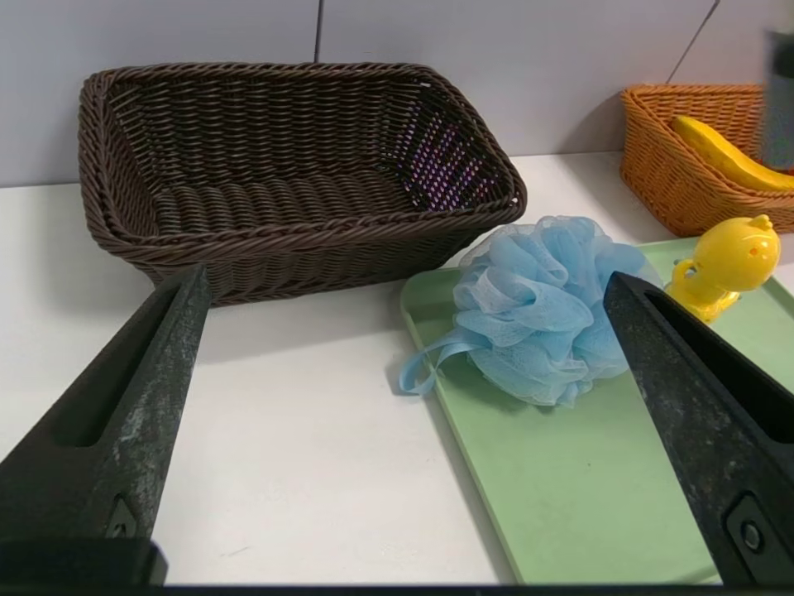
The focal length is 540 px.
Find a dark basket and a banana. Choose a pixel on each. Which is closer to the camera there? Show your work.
Dark basket: at (312, 176), depth ≈ 49.9 cm
Banana: at (716, 150), depth ≈ 57.6 cm
Comparison: 49.9 < 57.6
Closer to the camera: dark basket
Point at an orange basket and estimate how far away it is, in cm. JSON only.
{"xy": [683, 189], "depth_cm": 51.0}
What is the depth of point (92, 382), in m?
0.084
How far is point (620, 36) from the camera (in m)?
0.520
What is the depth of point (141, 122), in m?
0.416
